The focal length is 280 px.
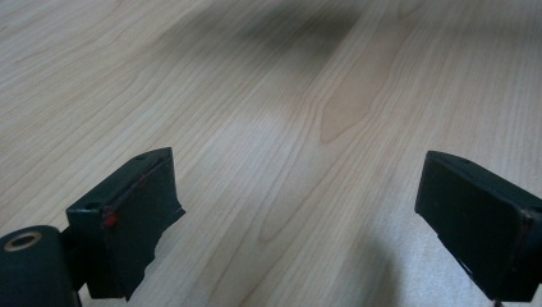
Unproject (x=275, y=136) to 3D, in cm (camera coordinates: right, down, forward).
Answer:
(0.2, -0.9, 14.7)

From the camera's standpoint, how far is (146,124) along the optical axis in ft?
0.519

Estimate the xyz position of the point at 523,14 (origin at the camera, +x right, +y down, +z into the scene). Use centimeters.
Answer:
(17.5, -9.7, 19.2)

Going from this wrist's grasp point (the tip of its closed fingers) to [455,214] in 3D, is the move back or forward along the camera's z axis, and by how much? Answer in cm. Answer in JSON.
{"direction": "back", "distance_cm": 3.6}

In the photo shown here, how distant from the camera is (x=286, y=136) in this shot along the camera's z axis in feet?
0.482

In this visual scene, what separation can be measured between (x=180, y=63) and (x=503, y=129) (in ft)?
0.630

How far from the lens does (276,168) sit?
0.136m

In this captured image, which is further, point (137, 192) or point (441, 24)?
point (441, 24)

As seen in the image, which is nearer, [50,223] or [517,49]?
[50,223]

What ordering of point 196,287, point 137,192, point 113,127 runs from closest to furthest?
1. point 137,192
2. point 196,287
3. point 113,127

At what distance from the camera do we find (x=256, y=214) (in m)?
0.123

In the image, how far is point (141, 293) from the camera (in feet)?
0.355

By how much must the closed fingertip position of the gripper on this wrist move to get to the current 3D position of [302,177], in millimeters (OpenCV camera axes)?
(5, 4, 19)

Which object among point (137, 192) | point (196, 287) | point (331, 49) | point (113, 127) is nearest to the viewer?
point (137, 192)

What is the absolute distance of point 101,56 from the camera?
0.198 meters

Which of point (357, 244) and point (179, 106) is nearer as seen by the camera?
point (357, 244)

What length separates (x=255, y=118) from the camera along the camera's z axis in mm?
155

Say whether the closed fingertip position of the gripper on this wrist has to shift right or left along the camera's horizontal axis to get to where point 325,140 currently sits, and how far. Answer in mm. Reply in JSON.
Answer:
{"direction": "right", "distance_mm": 18}

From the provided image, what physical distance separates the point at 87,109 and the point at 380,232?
177 millimetres

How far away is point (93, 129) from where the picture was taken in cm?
15.9

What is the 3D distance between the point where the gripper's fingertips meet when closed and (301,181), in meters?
0.019

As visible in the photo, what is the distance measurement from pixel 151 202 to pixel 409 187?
108 mm

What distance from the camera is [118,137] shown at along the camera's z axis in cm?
15.4

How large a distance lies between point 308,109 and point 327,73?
32 millimetres

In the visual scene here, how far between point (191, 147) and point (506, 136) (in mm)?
161

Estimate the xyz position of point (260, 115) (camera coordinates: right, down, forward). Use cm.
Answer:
(-0.6, -2.1, 15.6)
